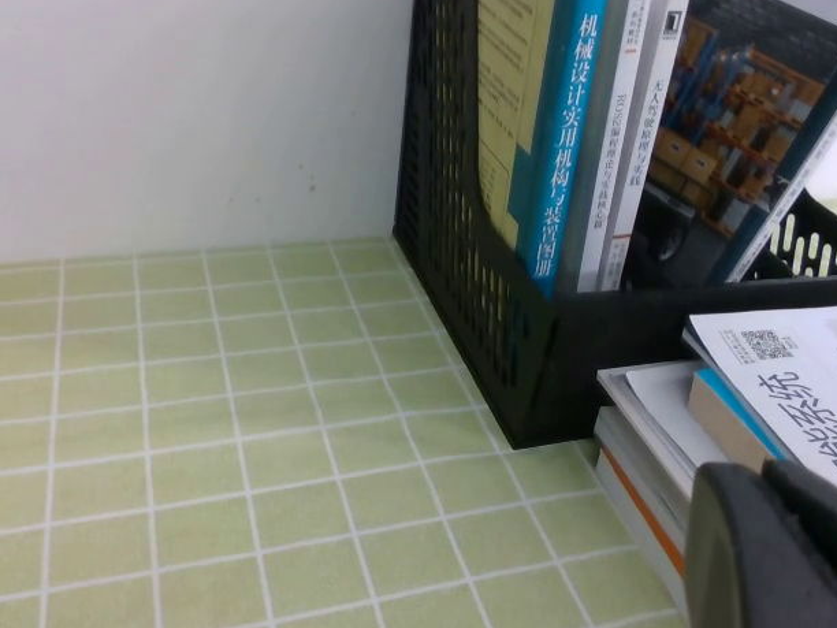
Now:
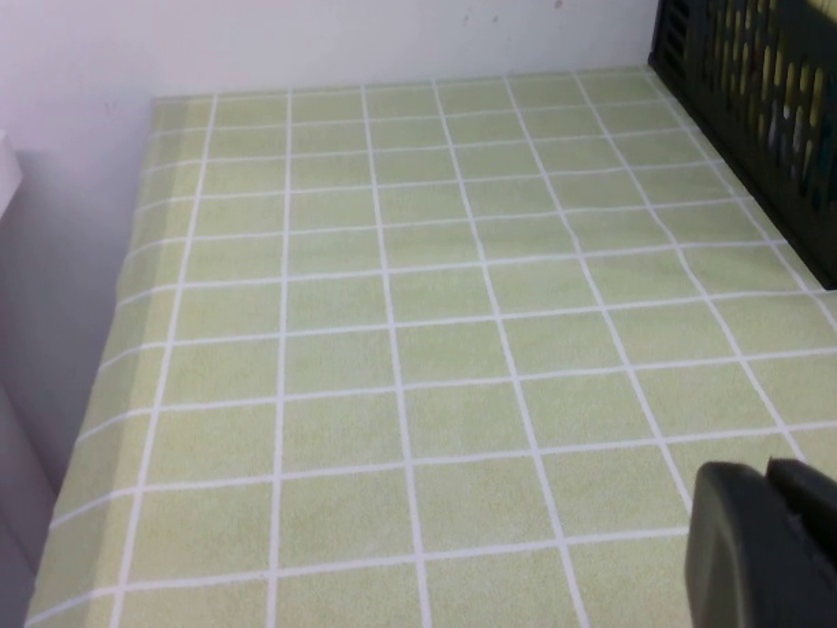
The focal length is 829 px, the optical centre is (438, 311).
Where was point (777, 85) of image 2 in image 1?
[476, 280]
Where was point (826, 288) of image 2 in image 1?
[513, 447]
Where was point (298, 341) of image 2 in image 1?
[63, 530]
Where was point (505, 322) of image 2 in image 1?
[254, 497]
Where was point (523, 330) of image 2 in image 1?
[269, 504]
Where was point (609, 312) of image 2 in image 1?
[343, 481]
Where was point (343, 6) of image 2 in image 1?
[115, 190]
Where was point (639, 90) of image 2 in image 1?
[384, 260]
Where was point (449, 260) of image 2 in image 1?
[207, 438]
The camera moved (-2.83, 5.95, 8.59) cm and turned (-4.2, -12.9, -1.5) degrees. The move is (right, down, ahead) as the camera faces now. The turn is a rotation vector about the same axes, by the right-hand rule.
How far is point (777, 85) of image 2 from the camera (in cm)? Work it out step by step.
Match in image 1: (476, 280)
Lens distortion: small
With the camera's turn undone = (476, 280) rotated by (4.2, 12.9, 1.5) degrees = (671, 220)
Disparity in y = 220 - 85 = 135 px
Pixels from centre = 220 - 311 = -91 px
Depth = (focal length × move down - pixels from centre × move ahead) / disparity = (829 × 5.95 - (-91) × 8.59) / 135 = (4932.55 - (-781.69)) / 135 = 5714.24 / 135 = 42.3 cm
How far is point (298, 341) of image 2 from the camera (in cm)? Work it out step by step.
Match in image 1: (63, 530)
Lens distortion: small
With the camera's turn undone = (63, 530) rotated by (4.2, 12.9, 1.5) degrees = (270, 446)
Disparity in y = 446 - 341 = 105 px
Pixels from centre = 446 - 311 = 135 px
Depth = (focal length × move down - pixels from centre × move ahead) / disparity = (829 × 5.95 - 135 × 8.59) / 105 = (4932.55 - 1159.65) / 105 = 3772.9 / 105 = 35.9 cm
